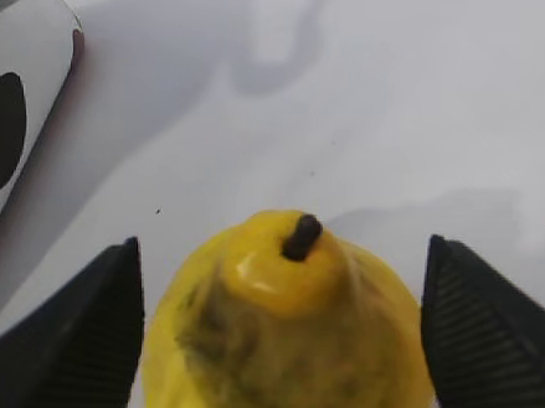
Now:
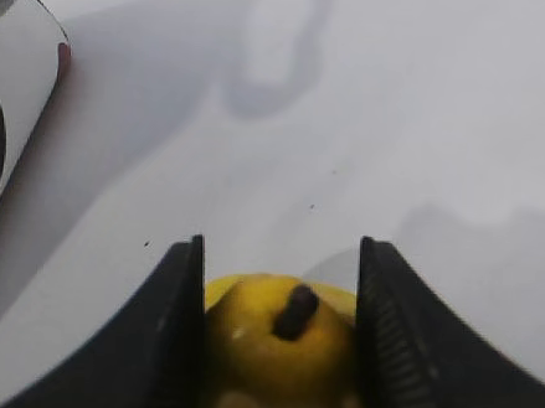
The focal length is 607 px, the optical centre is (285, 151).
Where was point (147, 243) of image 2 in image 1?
[158, 211]
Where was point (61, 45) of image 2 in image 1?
[75, 31]
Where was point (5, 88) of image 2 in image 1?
[25, 69]
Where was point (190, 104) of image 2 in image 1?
[197, 85]
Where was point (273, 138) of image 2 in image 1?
[276, 114]
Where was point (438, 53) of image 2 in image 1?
[431, 33]
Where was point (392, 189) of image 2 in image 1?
[388, 157]
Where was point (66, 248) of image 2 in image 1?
[84, 217]
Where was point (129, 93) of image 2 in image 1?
[140, 76]
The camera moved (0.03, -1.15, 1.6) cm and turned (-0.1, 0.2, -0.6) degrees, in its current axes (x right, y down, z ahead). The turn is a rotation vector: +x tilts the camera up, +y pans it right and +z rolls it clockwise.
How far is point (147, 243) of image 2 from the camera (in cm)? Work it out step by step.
Match in image 1: (158, 211)
Lens distortion: small
Corrected for the turn = (158, 211) rotated by (0.1, -0.2, 0.6) degrees = (155, 209)
Disparity in y = 209 − 243 = -34 px
Pixels from centre = 209 − 151 = 58 px
Depth = (focal length × move down − pixels from centre × move ahead) / disparity = (607 × (-1.15) − 58 × 1.6) / (-34) = (-698.05 − 92.8) / (-34) = -790.85 / (-34) = 23.3 cm
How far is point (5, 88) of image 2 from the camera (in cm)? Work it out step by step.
Match in image 1: (25, 69)
Lens distortion: small
Corrected for the turn = (25, 69) rotated by (0.1, -0.2, 0.6) degrees = (23, 65)
Disparity in y = 65 − 88 = -23 px
Pixels from centre = 65 − 151 = -86 px
Depth = (focal length × move down − pixels from centre × move ahead) / disparity = (607 × (-1.15) − (-86) × 1.6) / (-23) = (-698.05 − (-137.6)) / (-23) = -560.45 / (-23) = 24.4 cm
